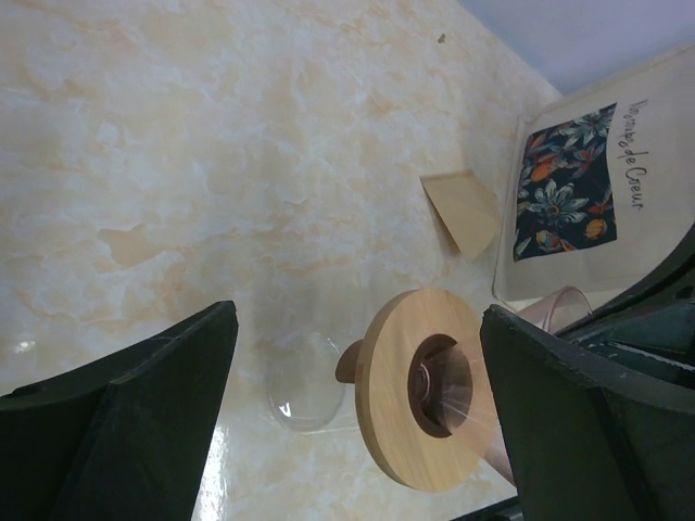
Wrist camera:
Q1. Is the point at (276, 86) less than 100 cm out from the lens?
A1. yep

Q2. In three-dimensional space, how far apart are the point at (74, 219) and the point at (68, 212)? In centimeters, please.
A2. 0.6 cm

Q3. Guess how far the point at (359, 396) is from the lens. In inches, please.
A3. 8.9 in

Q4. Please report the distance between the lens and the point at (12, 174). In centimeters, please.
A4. 25.5 cm

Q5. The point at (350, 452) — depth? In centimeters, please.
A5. 38.3 cm

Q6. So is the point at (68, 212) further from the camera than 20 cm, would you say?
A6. yep

